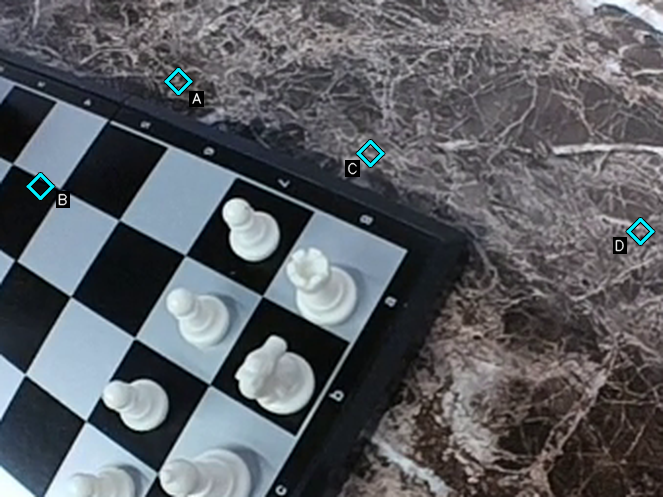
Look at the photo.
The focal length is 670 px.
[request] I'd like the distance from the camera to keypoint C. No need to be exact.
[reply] Keypoint C sits about 0.24 meters away.
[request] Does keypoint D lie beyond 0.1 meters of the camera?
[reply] yes
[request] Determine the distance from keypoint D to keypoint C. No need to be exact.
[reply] Best guess: 0.10 meters.
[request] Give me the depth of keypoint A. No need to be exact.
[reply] Somewhere near 0.27 meters.
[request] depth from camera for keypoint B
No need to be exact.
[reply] 0.24 meters from the camera.
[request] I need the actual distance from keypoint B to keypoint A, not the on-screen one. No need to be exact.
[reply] That's roughly 0.07 meters.
